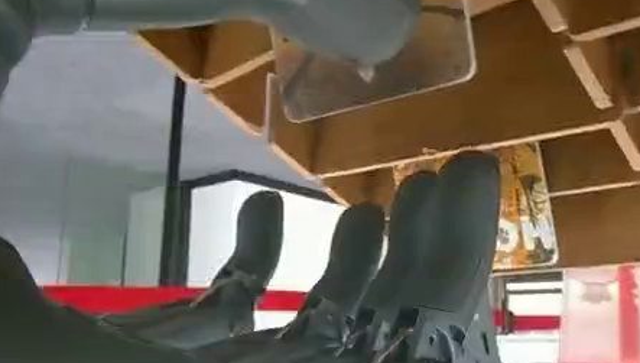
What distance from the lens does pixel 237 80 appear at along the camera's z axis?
0.660 feet

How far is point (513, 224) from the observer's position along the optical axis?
0.185 meters

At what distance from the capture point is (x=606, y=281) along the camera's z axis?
1.219 ft

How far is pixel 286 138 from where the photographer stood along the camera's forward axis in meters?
0.202
